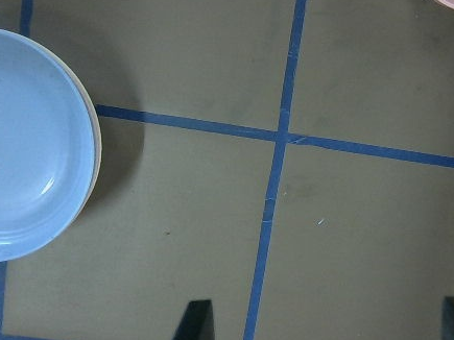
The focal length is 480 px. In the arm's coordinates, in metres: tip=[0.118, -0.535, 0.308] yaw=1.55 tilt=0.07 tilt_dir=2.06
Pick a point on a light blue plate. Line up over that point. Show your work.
Light blue plate: at (24, 128)
Where the gripper would land: (285, 183)
Gap right in the picture ≈ -0.238 m
Gap up in the picture ≈ 0.058 m
Picture right, in the arm's axes = (cos(yaw), sin(yaw)) = (cos(1.55), sin(1.55)) = (0.021, 1.000)
Picture up, in the arm's axes = (-sin(yaw), cos(yaw)) = (-1.000, 0.021)
Move = gap right * picture right + gap up * picture up = -0.238 * (0.021, 1.000) + 0.058 * (-1.000, 0.021) = (-0.063, -0.237) m
Target = tip + move = (0.118, -0.535) + (-0.063, -0.237) = (0.055, -0.772) m
Length of the move = sqrt((-0.063)^2 + (-0.237)^2) = 0.245 m
Already lined up (within 0.02 m)? 0.245 >= 0.02, so no
